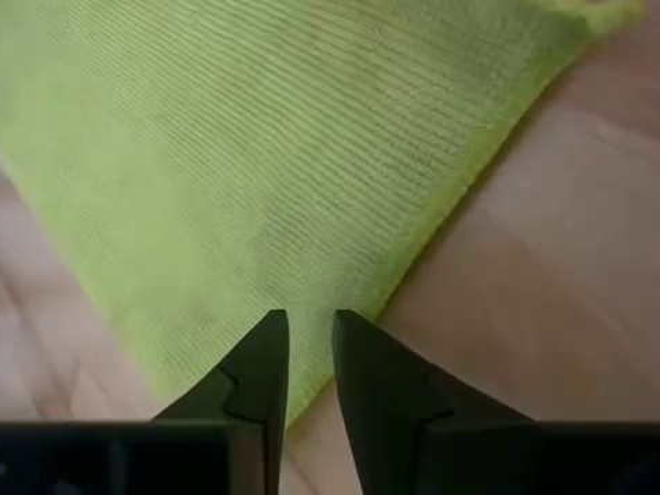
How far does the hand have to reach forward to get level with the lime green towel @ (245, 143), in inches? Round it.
2
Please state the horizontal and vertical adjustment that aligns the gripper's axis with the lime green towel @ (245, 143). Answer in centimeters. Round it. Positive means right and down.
(-2, -4)
